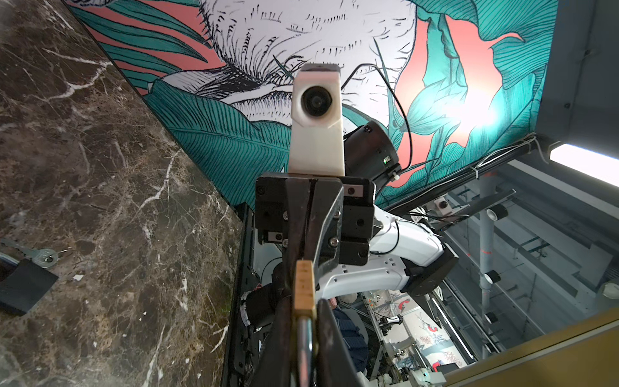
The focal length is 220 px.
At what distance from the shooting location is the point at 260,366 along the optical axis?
0.061m

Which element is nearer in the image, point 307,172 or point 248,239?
point 307,172

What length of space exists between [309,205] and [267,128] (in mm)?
466

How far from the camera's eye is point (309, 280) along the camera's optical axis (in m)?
0.086

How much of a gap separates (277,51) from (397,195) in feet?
1.858

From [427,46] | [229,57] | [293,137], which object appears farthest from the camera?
[427,46]

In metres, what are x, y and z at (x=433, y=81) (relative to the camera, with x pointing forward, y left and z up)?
(0.577, -0.348, 0.262)

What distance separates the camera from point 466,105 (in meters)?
0.627

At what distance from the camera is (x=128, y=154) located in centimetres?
33.9

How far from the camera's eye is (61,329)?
7.41 inches

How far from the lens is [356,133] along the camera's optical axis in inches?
9.85

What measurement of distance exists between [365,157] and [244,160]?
0.440 metres

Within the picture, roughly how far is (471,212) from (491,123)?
27.8 cm

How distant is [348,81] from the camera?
1.790 feet

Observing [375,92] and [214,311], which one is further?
[375,92]

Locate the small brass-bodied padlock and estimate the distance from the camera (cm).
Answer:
(304, 284), 8.4 cm

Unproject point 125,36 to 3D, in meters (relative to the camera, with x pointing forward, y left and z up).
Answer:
(0.445, 0.365, 0.289)

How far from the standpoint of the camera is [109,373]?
20.5 centimetres
